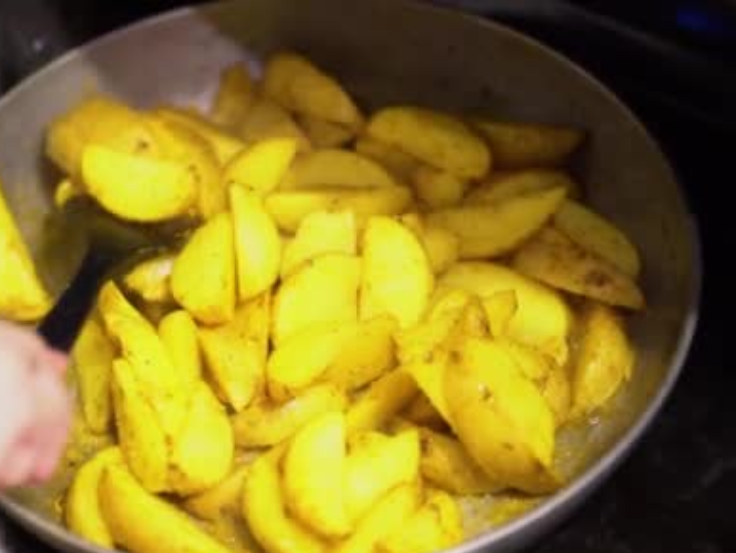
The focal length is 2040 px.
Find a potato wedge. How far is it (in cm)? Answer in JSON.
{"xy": [500, 416], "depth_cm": 71.7}
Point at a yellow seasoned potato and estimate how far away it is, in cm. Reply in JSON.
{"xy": [159, 527], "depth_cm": 71.1}
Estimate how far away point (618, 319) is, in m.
0.791
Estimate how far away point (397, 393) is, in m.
0.762
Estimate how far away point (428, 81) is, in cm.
89.4
